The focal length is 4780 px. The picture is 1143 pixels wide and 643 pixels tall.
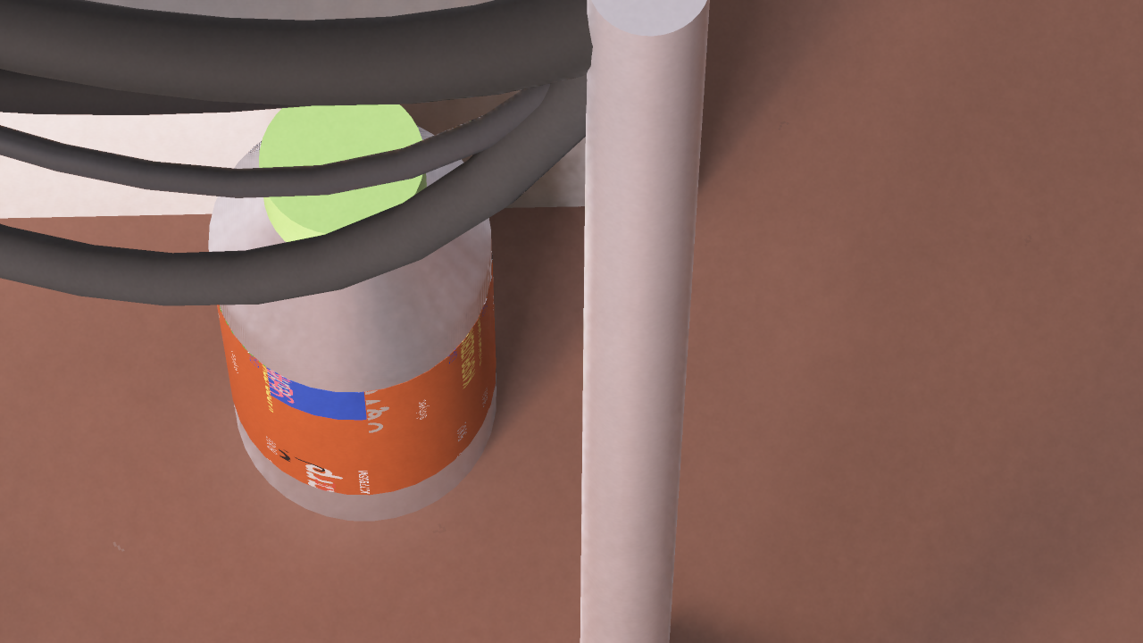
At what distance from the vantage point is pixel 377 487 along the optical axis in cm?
94.2

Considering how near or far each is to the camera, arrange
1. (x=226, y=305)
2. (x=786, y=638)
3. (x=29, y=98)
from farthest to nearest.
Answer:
(x=786, y=638) → (x=226, y=305) → (x=29, y=98)

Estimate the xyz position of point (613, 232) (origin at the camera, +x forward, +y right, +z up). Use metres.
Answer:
(0.565, 0.005, 0.010)

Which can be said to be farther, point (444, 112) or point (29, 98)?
point (444, 112)

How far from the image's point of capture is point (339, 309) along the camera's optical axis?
0.877 m

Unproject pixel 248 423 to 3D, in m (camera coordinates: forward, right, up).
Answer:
(0.941, -0.064, -0.020)

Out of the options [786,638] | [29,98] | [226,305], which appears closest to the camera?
[29,98]

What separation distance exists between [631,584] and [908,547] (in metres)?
0.289

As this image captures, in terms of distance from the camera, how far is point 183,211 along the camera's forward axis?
98.4 cm

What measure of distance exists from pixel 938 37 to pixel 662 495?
0.371 metres

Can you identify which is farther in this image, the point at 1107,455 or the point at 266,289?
the point at 1107,455

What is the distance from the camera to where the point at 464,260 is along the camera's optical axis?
0.887m

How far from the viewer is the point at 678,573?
955mm

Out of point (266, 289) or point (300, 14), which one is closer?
point (266, 289)

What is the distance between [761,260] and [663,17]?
0.467 m

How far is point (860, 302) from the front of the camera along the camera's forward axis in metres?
0.978

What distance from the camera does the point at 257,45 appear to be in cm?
58.2

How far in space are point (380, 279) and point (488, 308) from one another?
40mm

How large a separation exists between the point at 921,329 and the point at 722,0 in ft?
0.279

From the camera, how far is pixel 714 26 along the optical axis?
100.2cm

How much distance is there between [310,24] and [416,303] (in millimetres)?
305

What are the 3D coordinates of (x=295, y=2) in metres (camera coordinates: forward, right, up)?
(1.001, -0.058, 0.067)

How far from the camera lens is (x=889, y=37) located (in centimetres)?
100.1
